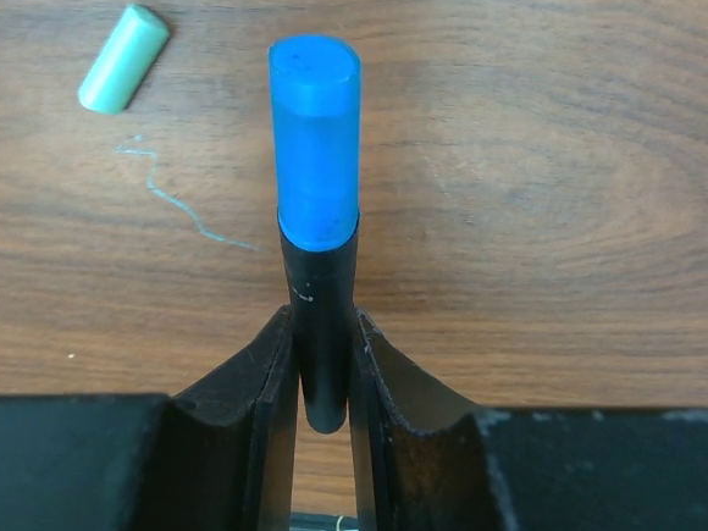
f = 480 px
approx. length of the blue cap located at x=313, y=68 ... 3.7 cm
object length the green cap located at x=137, y=40 ... 3.2 cm
distance the green cap located at x=137, y=40 to the blue cap located at x=313, y=68 ... 8.4 cm
estimated width of the blue cap located at x=313, y=68 ... 1.4 cm
farther target (the green cap located at x=137, y=40, the blue cap located at x=313, y=68) ... the green cap
